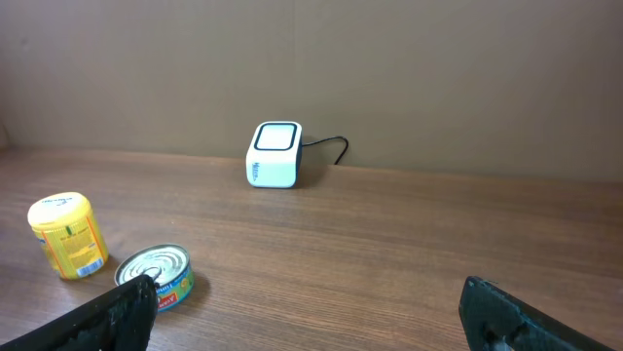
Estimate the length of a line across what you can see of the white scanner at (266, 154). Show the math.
Physical size ≈ 9.6 cm
Endpoints: (246, 154), (301, 154)
Apparent size = 301 − 246 = 55 px
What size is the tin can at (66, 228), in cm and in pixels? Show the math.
Physical size ≈ 10.1 cm
Endpoints: (50, 196), (90, 274)
Apparent size = √((90 − 50)² + (274 − 196)²) = 88 px
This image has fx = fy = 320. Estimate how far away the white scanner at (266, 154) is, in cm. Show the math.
Distance = focal length × physical size ÷ apparent size = 320 × 9.6 ÷ 55 = 55.9 cm
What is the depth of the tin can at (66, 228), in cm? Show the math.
Distance = focal length × physical size ÷ apparent size = 320 × 10.1 ÷ 88 = 36.7 cm
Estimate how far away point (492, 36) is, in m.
0.499
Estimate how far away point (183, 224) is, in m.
0.469
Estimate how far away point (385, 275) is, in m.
0.357
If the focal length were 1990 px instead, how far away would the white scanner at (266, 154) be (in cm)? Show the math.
Distance = focal length × physical size ÷ apparent size = 1990 × 9.6 ÷ 55 = 347.3 cm
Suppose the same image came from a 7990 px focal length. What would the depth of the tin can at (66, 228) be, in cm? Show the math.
Distance = focal length × physical size ÷ apparent size = 7990 × 10.1 ÷ 88 = 917.0 cm
